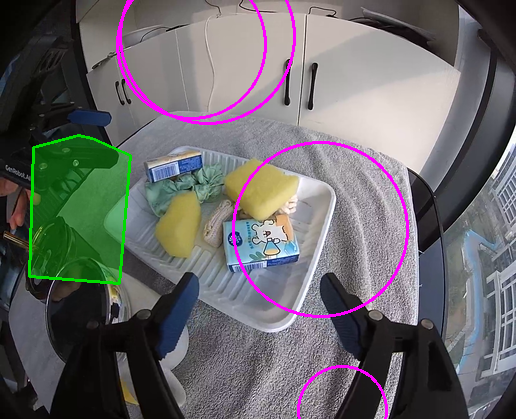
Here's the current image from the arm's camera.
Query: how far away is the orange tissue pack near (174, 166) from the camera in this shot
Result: 22.5 centimeters
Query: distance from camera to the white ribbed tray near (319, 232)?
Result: 20.8 centimeters
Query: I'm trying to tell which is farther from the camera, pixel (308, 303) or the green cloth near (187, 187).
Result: The green cloth near (187, 187)
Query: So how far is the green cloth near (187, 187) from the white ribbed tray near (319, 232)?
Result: 17.0 centimeters
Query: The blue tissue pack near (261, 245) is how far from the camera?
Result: 19.9 centimeters
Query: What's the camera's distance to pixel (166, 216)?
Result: 19.0 centimeters
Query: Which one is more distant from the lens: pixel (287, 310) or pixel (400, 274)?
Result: Pixel (400, 274)
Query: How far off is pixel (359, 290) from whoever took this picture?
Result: 18.3 centimeters
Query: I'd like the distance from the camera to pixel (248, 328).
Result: 17.6 centimeters
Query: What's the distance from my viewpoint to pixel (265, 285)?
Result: 20.1 centimeters
